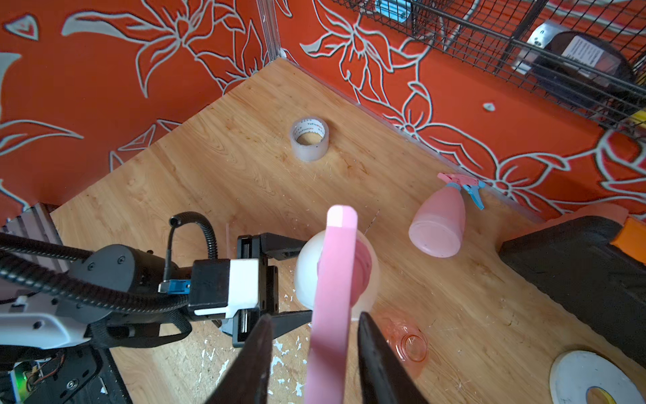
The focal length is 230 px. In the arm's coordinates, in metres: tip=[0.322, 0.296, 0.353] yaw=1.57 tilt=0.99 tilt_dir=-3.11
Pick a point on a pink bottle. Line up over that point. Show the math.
Pink bottle: at (436, 230)
Spot straight below the gripper: (317, 326)
Gap right in the picture ≈ 0.190 m
Gap up in the picture ≈ 0.143 m
Picture right, in the arm's axes = (cos(yaw), sin(yaw)) = (cos(1.57), sin(1.57)) = (0.001, 1.000)
Picture up, in the arm's axes = (-sin(yaw), cos(yaw)) = (-1.000, 0.001)
Move = gap right × picture right + gap up × picture up = 0.190 × (0.001, 1.000) + 0.143 × (-1.000, 0.001) = (-0.143, 0.190) m
Goal = tip + move = (0.322, 0.296) + (-0.143, 0.190) = (0.179, 0.486) m
Length of the move = √((-0.143)² + 0.190²) = 0.238 m
Lined up to begin with (within 0.02 m)? 0.238 ≥ 0.02, so no
